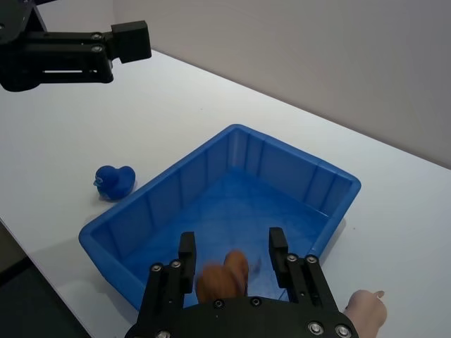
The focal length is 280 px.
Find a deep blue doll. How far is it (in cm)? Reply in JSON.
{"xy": [113, 182], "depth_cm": 34.4}
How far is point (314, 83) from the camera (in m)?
0.521
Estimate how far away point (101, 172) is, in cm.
33.6
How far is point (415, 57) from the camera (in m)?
0.403
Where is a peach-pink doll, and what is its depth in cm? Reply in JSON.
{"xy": [363, 310], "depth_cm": 22.9}
